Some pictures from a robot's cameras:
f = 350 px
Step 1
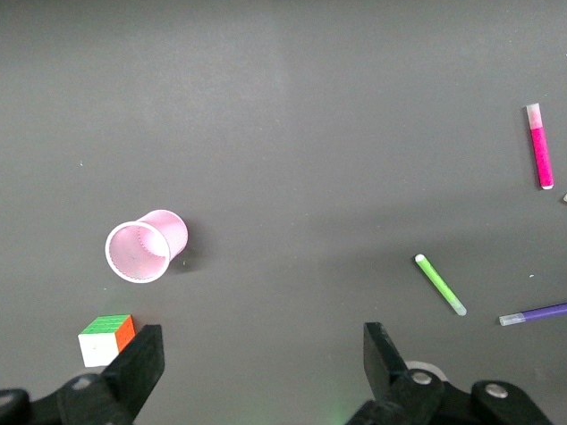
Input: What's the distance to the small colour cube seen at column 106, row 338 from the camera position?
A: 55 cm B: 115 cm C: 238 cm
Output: A
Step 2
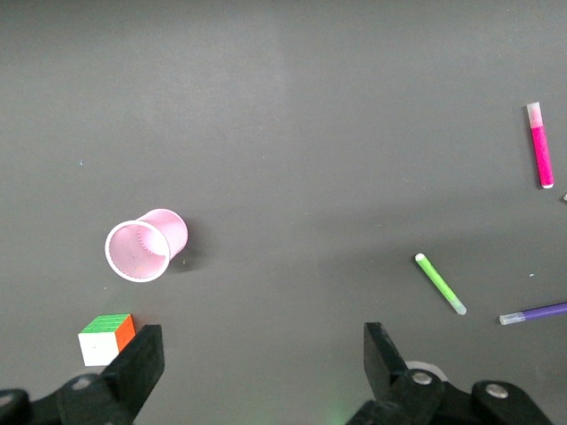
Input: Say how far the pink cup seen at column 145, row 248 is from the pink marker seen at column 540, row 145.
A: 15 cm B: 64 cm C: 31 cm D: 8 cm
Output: B
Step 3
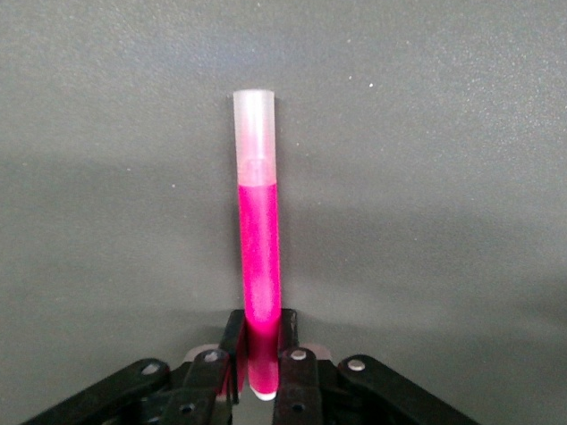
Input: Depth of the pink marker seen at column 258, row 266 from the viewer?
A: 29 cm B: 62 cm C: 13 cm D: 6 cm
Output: C
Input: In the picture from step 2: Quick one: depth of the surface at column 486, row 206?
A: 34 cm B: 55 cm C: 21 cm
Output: B
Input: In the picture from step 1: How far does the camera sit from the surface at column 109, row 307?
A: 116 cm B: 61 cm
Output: B
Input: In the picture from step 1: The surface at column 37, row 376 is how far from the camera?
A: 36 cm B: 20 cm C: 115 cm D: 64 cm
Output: D
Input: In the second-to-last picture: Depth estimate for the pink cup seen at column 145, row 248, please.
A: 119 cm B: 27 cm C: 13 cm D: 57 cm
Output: D
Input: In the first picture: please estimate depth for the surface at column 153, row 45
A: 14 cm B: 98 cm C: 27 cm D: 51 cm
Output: D
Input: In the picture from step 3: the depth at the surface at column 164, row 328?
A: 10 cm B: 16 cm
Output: B
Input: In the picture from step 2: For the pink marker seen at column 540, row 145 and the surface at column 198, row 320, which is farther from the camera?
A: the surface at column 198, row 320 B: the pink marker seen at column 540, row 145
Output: A
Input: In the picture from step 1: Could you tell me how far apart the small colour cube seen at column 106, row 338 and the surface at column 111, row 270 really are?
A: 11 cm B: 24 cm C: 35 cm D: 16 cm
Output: A
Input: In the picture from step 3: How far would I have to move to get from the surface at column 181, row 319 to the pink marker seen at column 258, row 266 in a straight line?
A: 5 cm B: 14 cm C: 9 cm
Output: A
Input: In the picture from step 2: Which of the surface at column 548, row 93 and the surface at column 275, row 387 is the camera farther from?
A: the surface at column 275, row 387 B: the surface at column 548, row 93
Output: A
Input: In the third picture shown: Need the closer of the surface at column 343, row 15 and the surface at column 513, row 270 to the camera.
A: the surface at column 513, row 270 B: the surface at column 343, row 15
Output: B
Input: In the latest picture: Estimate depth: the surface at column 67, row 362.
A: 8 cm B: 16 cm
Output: B
